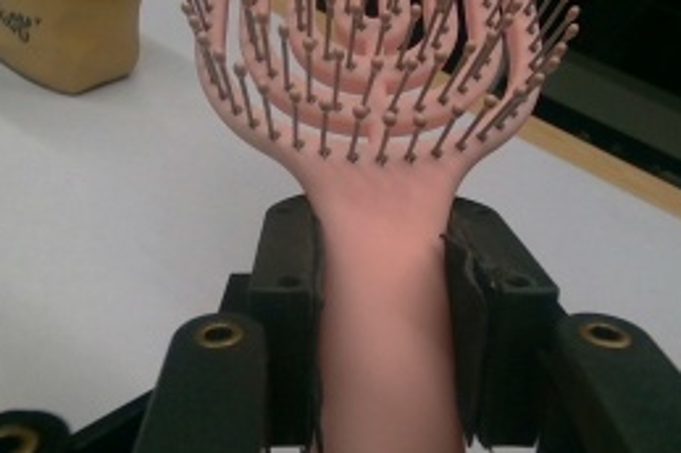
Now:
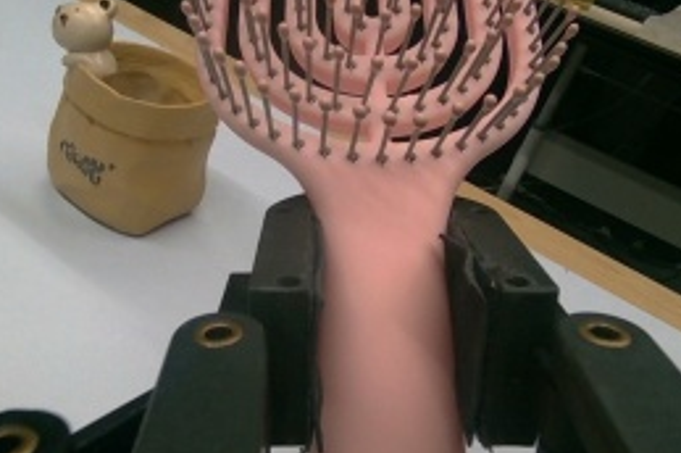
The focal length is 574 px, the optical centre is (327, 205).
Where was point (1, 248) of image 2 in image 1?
out of view
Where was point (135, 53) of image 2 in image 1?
out of view
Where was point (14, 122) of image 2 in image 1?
out of view
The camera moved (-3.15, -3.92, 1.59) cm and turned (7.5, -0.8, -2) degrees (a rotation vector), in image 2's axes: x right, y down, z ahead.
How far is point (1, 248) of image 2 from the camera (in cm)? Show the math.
Same point in image 1: out of view, so can't triangulate
Estimated depth: about 26.4 cm
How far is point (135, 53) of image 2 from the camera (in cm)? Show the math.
Same point in image 1: out of view, so can't triangulate
Estimated depth: about 30.4 cm
